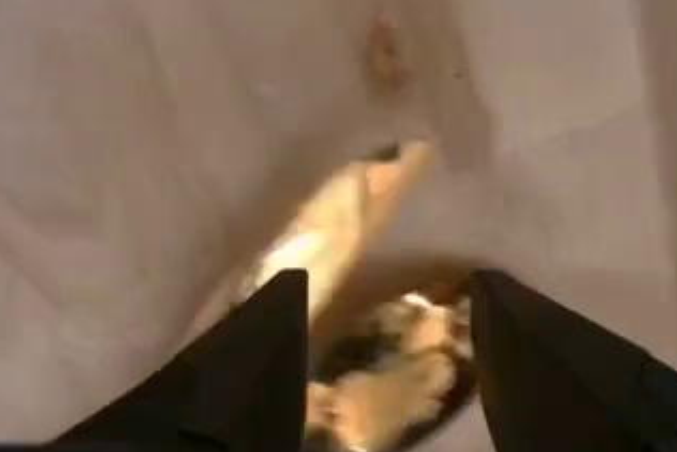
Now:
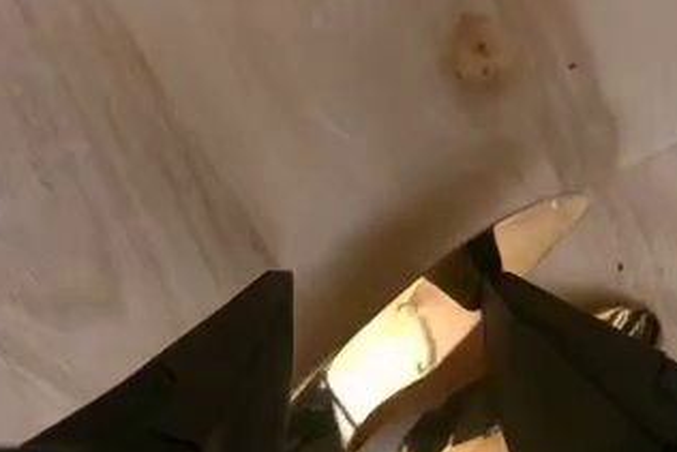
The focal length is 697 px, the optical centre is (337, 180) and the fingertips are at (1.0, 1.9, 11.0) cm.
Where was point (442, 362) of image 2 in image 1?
[335, 296]
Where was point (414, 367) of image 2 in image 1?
[320, 302]
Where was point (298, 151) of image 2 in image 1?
[248, 110]
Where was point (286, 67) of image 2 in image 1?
[245, 48]
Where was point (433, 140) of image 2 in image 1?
[353, 114]
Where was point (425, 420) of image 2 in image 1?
[331, 353]
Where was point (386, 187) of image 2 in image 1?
[314, 146]
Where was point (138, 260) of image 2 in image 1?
[118, 187]
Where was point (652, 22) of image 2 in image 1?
[515, 50]
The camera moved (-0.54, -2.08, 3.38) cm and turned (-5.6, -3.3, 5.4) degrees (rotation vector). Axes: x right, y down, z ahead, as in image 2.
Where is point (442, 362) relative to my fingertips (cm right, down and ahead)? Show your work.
In image 1: (335, 296)
Lens distortion: small
Without the rotation = (335, 296) rotated by (5.6, 3.3, -5.4) degrees = (383, 225)
Parallax in y = 225 - 362 = -137 px
Pixels from centre = 225 - 180 = 45 px
Depth = (focal length × move down - pixels from centre × move ahead) / parallax = (697 × (-2.08) - 45 × 3.38) / (-137) = (-1449.76 - 152.1) / (-137) = -1601.86 / (-137) = 11.7 cm
Right of the camera = (x - centre x) × depth / focal length = (442 - 337) × 11.7 / 697 = 1.8 cm
Down from the camera = (y - centre y) × depth / focal length = (362 - 180) × 11.7 / 697 = 3.1 cm
From the fingertips = (right, down, depth) - fingertips = (1.8, 3.1, 11.7) - (1.0, 1.9, 11.0) = (0.8, 1.2, 0.7) cm
Between the fingers? maybe
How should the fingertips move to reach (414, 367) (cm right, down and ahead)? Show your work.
In image 1: (320, 302)
Lens distortion: small
Without the rotation = (320, 302) rotated by (5.6, 3.3, -5.4) degrees = (368, 232)
Parallax in y = 232 - 367 = -135 px
Pixels from centre = 232 - 180 = 52 px
Depth = (focal length × move down - pixels from centre × move ahead) / parallax = (697 × (-2.08) - 52 × 3.38) / (-135) = (-1449.76 - 175.76) / (-135) = -1625.52 / (-135) = 12.0 cm
Right of the camera = (x - centre x) × depth / focal length = (414 - 337) × 12.0 / 697 = 1.3 cm
Down from the camera = (y - centre y) × depth / focal length = (367 - 180) × 12.0 / 697 = 3.2 cm
From the fingertips = (right, down, depth) - fingertips = (1.3, 3.2, 12.0) - (1.0, 1.9, 11.0) = (0.3, 1.3, 1.0) cm
Between the fingers? maybe
